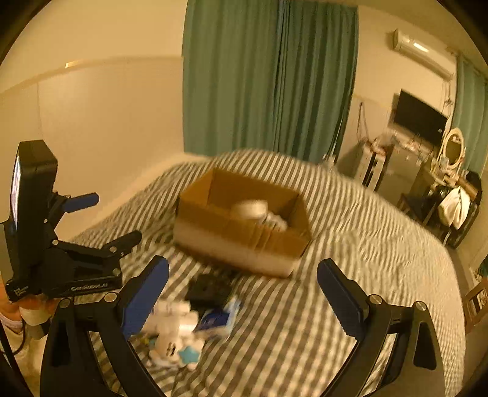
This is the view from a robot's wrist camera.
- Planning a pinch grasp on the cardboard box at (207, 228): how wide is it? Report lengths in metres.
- I'd put it at 0.210 metres.
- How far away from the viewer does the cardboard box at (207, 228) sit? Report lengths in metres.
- Roughly 0.284 metres.
